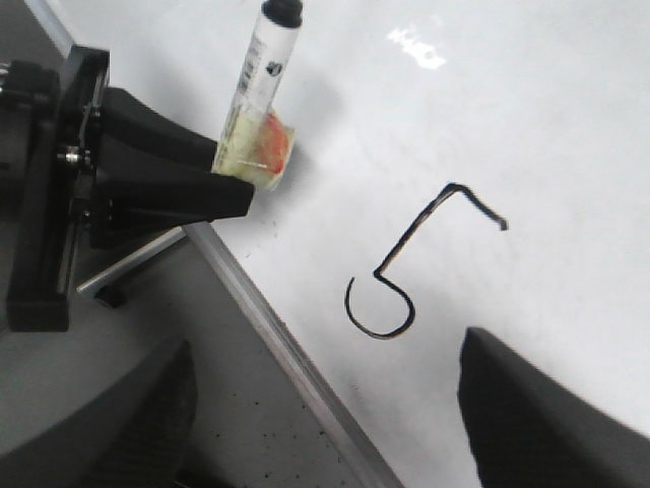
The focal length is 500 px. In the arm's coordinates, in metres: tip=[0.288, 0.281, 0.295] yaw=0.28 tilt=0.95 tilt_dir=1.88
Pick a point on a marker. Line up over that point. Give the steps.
Marker: pixel (256, 144)
Spot straight below the gripper: (349, 481)
Error right in the image ~ -0.033 m
Error up in the image ~ 0.127 m
Image right, in the arm's axes = (cos(yaw), sin(yaw)) = (cos(0.28), sin(0.28)) = (0.961, 0.276)
Image up, in the arm's axes = (-sin(yaw), cos(yaw)) = (-0.276, 0.961)
Move = error right * image right + error up * image up = -0.033 * (0.961, 0.276) + 0.127 * (-0.276, 0.961) = (-0.067, 0.113) m
Target = tip + move = (0.288, 0.281) + (-0.067, 0.113) = (0.221, 0.394) m
Length of the move = sqrt((-0.067)**2 + 0.113**2) = 0.131 m
Lined up before moving (within 0.02 m)? 0.131 >= 0.02, so no
